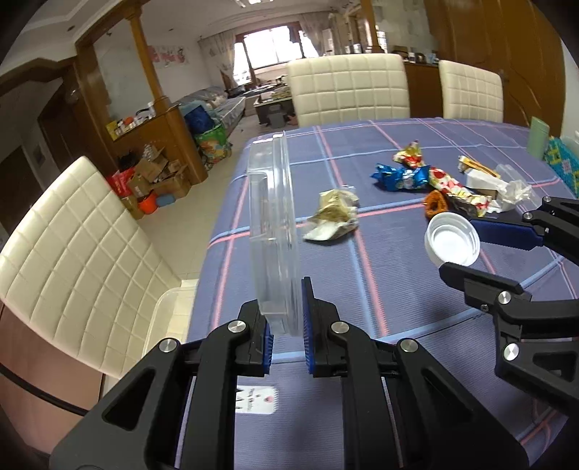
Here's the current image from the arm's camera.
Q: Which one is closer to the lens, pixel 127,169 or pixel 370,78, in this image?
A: pixel 370,78
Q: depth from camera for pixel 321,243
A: 25.6 cm
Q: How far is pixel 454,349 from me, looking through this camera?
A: 13.5 cm
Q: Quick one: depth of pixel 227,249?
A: 28.2 cm
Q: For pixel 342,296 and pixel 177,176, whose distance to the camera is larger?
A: pixel 177,176
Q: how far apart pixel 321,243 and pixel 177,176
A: 214.0 cm
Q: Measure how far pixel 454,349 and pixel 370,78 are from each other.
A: 74.0 cm
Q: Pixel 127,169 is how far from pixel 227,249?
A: 225.9 cm
